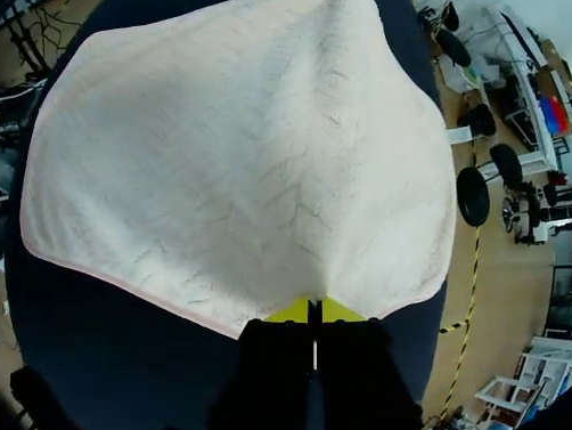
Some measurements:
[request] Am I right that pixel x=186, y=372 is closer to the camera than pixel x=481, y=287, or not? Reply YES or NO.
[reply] YES
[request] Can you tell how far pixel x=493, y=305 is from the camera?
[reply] That's 1.41 meters.
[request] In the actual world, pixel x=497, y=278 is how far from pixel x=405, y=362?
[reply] Just about 2.06 meters.
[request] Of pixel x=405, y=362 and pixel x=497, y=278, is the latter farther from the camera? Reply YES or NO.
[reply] YES
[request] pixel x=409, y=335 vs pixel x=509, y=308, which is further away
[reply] Pixel x=509, y=308, by depth.
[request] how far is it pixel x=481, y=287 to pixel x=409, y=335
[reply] About 1.77 meters, straight-line.
